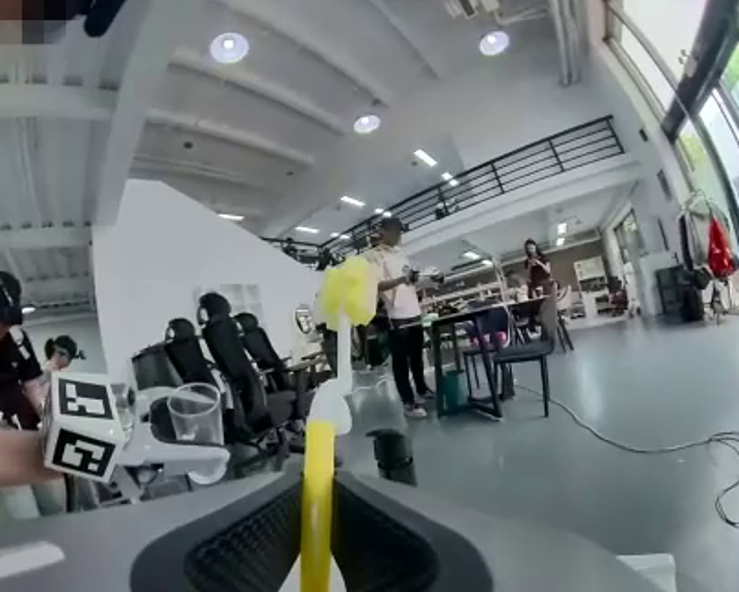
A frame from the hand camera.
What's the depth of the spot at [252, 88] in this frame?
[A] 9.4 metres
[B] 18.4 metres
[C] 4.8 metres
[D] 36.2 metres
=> [C]
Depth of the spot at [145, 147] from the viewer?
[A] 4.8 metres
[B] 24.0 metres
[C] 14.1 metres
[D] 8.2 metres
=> [A]
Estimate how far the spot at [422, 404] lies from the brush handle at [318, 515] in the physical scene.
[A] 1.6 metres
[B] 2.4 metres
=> [B]
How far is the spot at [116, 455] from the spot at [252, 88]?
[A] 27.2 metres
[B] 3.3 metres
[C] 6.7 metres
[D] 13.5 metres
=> [C]
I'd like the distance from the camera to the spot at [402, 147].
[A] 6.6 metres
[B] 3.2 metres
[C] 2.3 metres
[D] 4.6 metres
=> [A]
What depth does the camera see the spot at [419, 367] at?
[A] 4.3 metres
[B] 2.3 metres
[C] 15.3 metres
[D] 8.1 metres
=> [B]
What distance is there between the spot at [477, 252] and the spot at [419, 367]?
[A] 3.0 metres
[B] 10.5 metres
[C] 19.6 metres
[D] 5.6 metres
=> [D]
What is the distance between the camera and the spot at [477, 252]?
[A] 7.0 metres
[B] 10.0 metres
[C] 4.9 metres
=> [A]
